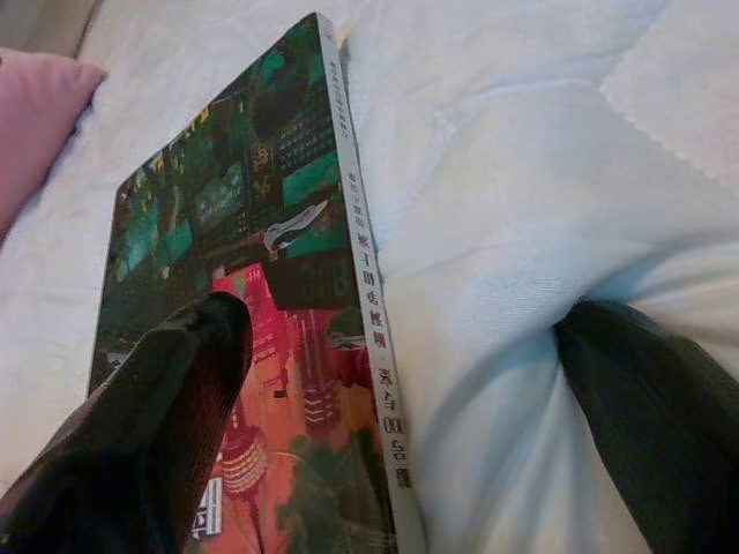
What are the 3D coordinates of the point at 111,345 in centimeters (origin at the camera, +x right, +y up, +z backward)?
(-11.4, -3.2, -20.5)

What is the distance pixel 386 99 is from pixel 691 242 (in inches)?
3.60

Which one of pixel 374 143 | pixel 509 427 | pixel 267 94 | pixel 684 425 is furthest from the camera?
pixel 267 94

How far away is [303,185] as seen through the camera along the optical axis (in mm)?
148

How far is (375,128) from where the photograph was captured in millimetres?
140

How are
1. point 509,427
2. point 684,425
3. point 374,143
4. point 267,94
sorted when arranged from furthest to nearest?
point 267,94 → point 374,143 → point 509,427 → point 684,425

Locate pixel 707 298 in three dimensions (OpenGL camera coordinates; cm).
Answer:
(6.0, -0.5, -8.2)

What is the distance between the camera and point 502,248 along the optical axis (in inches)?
3.84

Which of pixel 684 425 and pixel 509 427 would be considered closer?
pixel 684 425

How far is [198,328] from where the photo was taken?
7.9 centimetres

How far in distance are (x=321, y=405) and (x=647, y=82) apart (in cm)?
10.4

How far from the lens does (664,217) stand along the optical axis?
3.47 inches

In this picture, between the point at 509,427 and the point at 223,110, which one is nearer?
the point at 509,427

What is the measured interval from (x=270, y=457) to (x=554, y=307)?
3.22 inches

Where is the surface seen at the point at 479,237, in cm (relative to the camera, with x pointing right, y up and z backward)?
(2.4, 0.8, -10.3)

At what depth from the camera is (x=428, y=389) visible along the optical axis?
0.331ft

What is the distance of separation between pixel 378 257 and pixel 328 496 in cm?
6.0

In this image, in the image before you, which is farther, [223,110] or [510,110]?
[223,110]

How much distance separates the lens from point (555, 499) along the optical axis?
0.087 meters

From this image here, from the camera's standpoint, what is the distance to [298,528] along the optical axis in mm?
111

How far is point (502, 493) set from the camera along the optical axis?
0.090 meters

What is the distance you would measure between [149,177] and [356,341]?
0.169m

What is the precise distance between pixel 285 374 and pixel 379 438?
3.6 centimetres
